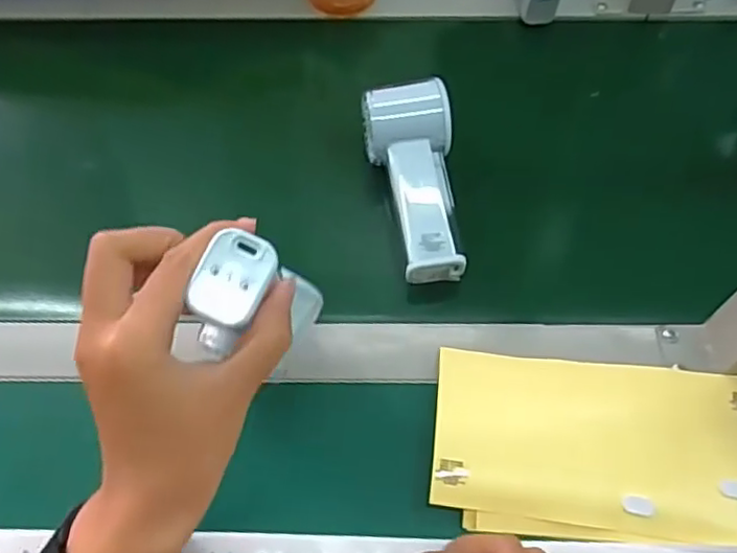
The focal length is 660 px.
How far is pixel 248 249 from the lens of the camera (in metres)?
0.279

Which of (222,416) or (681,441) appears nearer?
(222,416)

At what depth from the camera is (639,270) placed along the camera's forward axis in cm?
86.1

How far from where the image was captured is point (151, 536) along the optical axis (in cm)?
27.1

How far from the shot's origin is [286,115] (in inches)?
42.31

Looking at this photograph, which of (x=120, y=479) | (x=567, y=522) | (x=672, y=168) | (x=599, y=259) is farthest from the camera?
(x=599, y=259)

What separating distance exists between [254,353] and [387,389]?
179 mm

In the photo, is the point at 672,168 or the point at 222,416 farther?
the point at 672,168

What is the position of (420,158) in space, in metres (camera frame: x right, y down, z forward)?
(0.037, -0.083, 0.473)

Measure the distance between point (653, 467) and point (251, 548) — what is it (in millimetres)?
234

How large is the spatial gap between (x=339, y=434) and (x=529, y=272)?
0.590m

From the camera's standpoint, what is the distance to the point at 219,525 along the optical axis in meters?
0.417

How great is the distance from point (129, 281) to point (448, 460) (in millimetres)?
207

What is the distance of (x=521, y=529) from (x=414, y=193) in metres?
0.227

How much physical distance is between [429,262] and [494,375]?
0.088 metres

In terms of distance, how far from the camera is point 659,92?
0.799m

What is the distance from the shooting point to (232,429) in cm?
28.4

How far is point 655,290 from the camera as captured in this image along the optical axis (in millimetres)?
845

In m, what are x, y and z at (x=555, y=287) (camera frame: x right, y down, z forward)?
(0.264, 0.018, 0.938)

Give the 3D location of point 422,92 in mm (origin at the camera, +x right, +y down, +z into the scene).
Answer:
(39, -132, 481)

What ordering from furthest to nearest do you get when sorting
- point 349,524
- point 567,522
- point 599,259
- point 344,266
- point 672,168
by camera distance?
point 344,266, point 599,259, point 672,168, point 349,524, point 567,522

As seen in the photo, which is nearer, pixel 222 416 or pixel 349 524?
pixel 222 416

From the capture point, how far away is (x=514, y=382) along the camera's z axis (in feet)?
1.320
